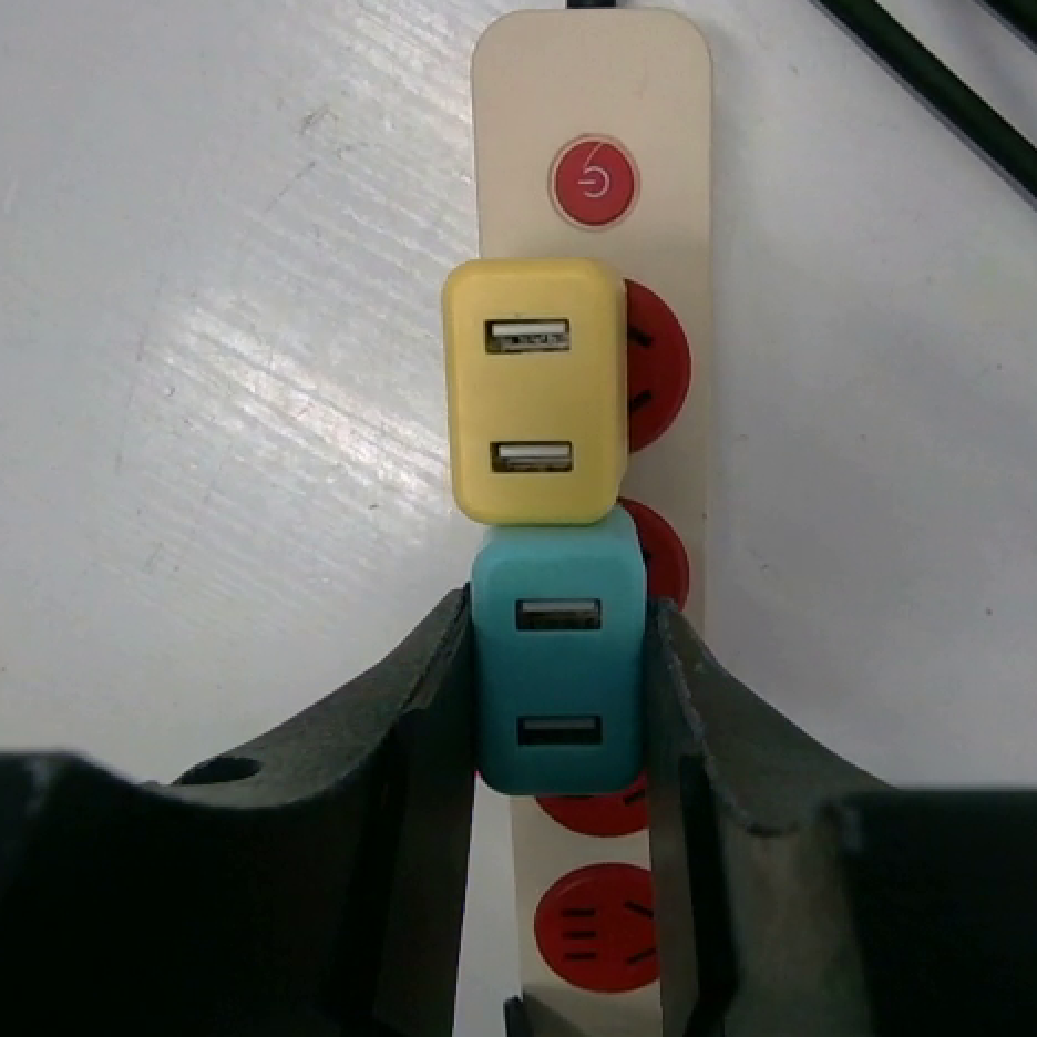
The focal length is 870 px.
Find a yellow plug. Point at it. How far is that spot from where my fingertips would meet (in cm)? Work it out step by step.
Where the fingertips would meet: at (569, 614), depth ≈ 14.9 cm
Yellow plug: at (535, 326), depth ≈ 12.4 cm
Forward = object depth − fingertip depth = 12.4 − 14.9 = -2.5 cm
Right of the fingertips ≈ -0.4 cm
Down from the fingertips ≈ -4.4 cm
Straight-line distance = √(forward² + right² + down²) = √((-2.5)² + (-0.4)² + (-4.4)²) = 5.1 cm
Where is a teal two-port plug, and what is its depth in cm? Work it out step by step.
Position in the image: (555, 592)
Opposite edges: (555, 528), (566, 792)
Size in the image = √((566 − 555)² + (792 − 528)²) = 264 px
Actual size ≈ 4.1 cm
Distance from the camera = focal length × actual size ÷ size in the image = 870 × 4.1 ÷ 264 = 13.5 cm
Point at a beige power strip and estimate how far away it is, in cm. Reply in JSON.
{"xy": [590, 96], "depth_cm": 15.4}
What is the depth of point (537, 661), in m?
0.131
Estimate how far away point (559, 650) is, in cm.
13.0
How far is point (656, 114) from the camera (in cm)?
15.6
